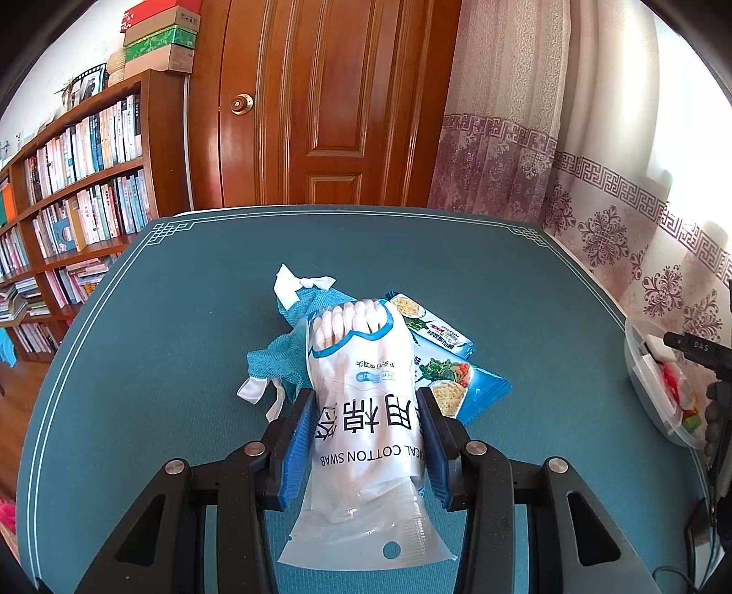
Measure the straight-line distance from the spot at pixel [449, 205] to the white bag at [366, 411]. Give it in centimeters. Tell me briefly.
Between the spot at pixel [449, 205] and the white bag at [366, 411], the distance is 70.8 centimeters.
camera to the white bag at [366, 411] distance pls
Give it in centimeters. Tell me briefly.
Seen from the camera, the white bag at [366, 411] lies at a depth of 9.7 centimeters.
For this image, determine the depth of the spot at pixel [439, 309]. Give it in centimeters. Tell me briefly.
The spot at pixel [439, 309] is at a depth of 27.6 centimeters.
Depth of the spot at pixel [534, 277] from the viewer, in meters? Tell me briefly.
Seen from the camera, the spot at pixel [534, 277] lies at a depth of 0.354 meters.
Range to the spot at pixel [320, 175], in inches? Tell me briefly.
The estimated depth of the spot at pixel [320, 175] from the camera is 32.7 inches.
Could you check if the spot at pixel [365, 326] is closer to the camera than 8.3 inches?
Yes.
